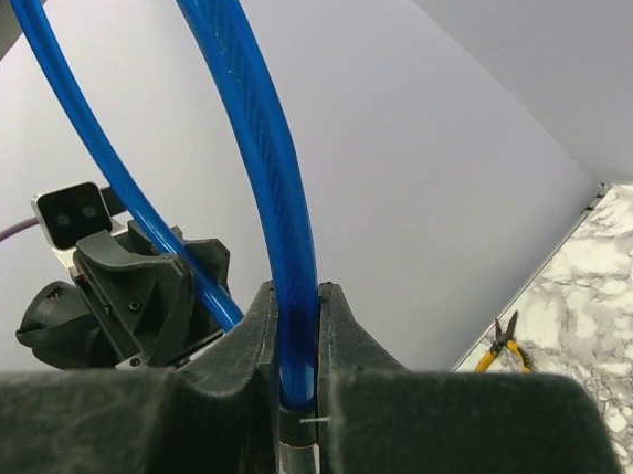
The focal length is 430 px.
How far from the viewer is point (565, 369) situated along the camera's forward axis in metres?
0.60

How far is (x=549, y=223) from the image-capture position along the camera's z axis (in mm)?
827

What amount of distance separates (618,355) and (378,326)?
0.38 meters

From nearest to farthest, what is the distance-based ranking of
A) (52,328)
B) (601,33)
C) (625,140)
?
1. (52,328)
2. (601,33)
3. (625,140)

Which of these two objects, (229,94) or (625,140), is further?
(625,140)

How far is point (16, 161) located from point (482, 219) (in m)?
0.81

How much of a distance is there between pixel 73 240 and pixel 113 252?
57 millimetres

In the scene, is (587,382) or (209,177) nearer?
(587,382)

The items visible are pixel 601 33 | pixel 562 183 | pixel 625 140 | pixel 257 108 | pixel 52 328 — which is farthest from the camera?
pixel 562 183

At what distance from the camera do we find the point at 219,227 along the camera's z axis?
749mm

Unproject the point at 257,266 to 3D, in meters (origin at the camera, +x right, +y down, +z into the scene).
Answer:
(-0.103, 0.053, 0.768)

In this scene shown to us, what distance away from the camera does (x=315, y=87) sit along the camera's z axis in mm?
736

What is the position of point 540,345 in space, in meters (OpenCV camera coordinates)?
(0.349, 0.168, 0.662)

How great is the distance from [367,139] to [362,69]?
4.72 inches

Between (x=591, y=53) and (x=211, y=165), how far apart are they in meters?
0.59

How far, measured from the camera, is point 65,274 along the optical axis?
2.398 ft

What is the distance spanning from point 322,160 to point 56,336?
1.697ft

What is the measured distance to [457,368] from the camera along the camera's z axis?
79.7 cm

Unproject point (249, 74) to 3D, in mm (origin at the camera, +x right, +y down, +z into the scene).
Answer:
(-15, -37, 97)

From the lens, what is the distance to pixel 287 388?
0.12 meters

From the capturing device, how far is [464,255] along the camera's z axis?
81.4cm

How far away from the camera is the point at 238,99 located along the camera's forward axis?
3.93 inches
